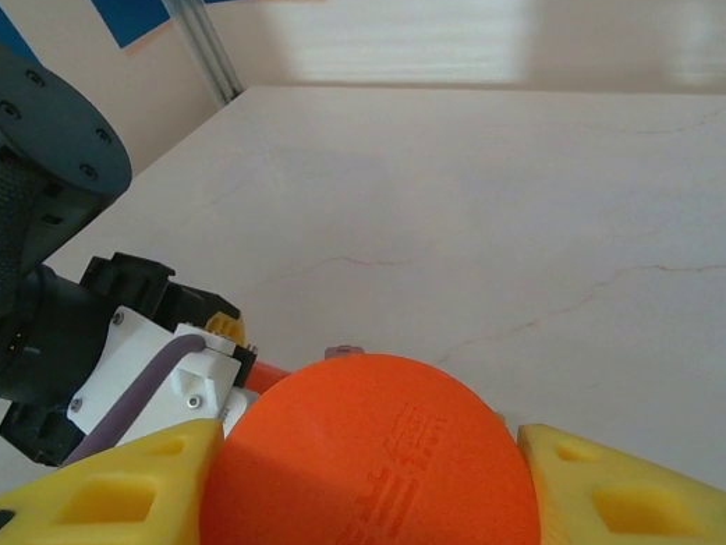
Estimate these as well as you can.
**At what distance from the camera does point 317,342 appear? Round it. Tell me briefly.**
Close to 42 centimetres.

**Out of point 542,477 and point 487,174, which is closer in? Tell me briefly.**
Closer: point 542,477

**Which is closest to the camera between point 533,246 and point 415,374? Tell me briefly.**
Going with point 415,374.

**What depth would a depth sensor at the camera report for point 134,120? Round it. Answer in a sentence.**
Its depth is about 81 centimetres.

**Find the depth of point 31,148. Round it. Answer in a sentence.**
I'd estimate 16 centimetres.

**What is the Euclidean distance between point 134,120 and point 533,246? Round it. Tell me briefly.**
Best guess: 65 centimetres.

